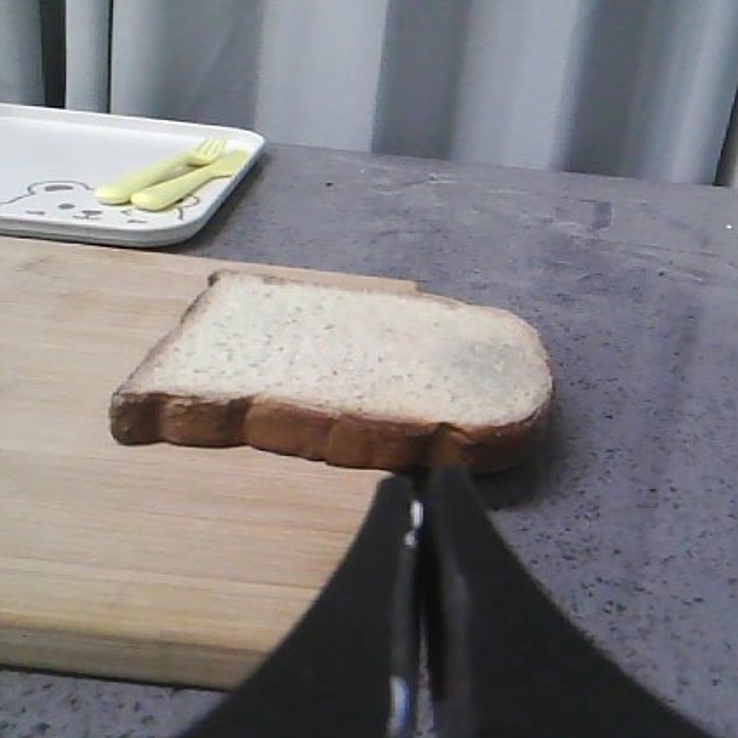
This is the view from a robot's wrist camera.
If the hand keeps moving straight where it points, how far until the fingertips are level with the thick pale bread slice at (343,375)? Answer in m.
Roughly 0.164 m ahead of the tips.
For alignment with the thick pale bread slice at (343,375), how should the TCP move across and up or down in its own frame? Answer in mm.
Shift 28 mm to the left and 53 mm down.
